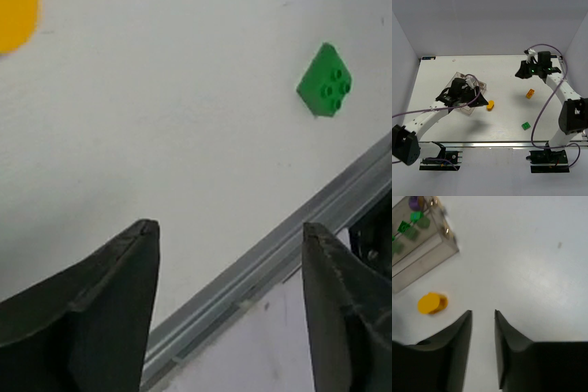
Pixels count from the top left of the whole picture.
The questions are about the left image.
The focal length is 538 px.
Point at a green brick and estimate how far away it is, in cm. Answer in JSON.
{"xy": [325, 82], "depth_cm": 40.0}
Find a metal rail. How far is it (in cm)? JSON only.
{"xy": [367, 184], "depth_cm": 50.4}
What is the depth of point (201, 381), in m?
0.387
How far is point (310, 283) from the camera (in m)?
0.127
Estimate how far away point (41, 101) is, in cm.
26.9
